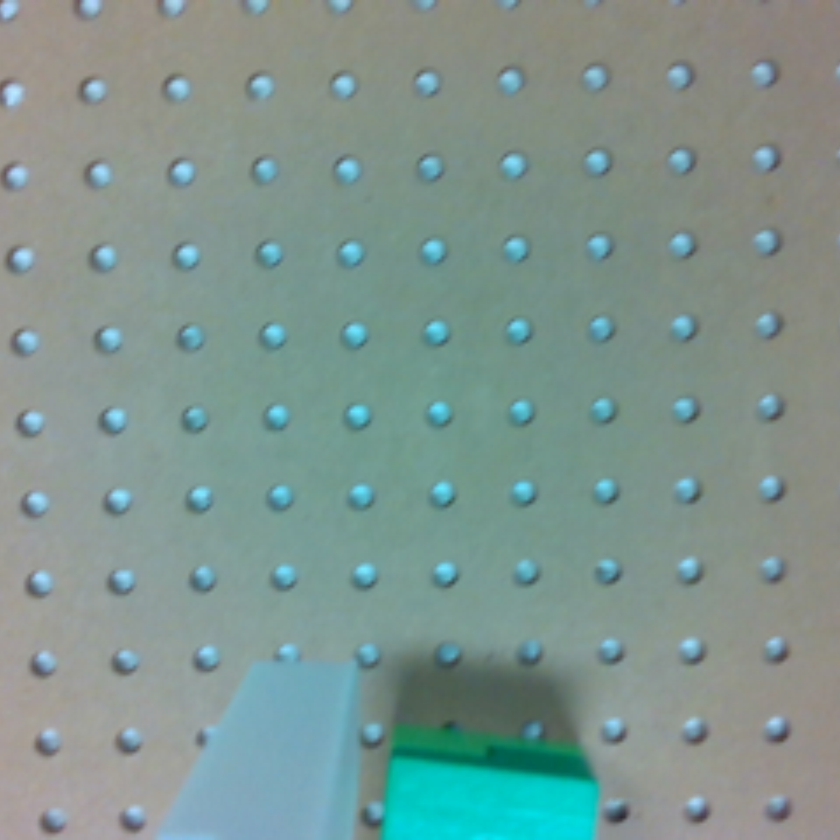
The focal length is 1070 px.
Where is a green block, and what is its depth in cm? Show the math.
Location: (456, 785)
Edges: (390, 784), (596, 784)
Span in pixels = 596 - 390 = 206 px
Real span ≈ 5.8 cm
Distance = focal length · real span / span in pixels = 1070 · 5.8 / 206 = 30.1 cm
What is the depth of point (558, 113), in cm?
32.5
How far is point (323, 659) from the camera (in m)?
0.337
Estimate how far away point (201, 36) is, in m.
0.325
